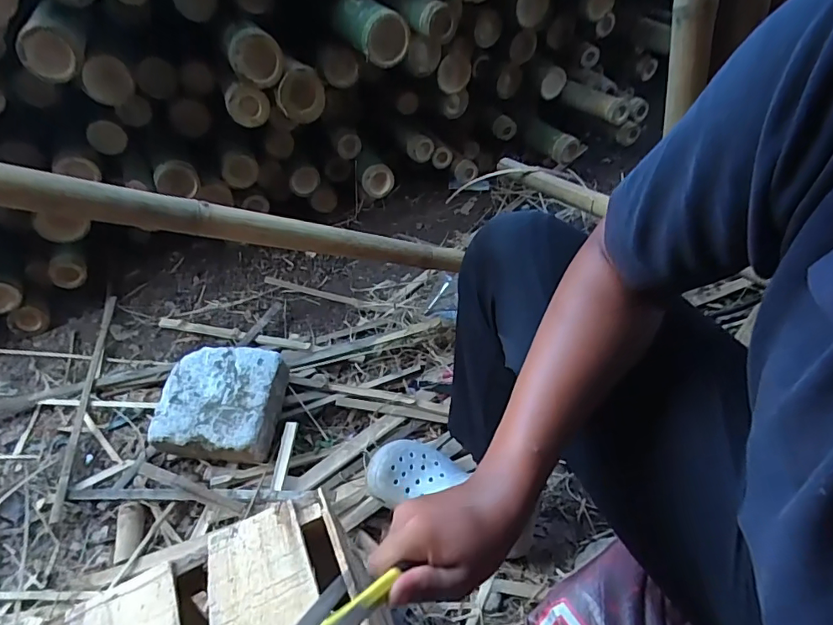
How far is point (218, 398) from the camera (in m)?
0.865
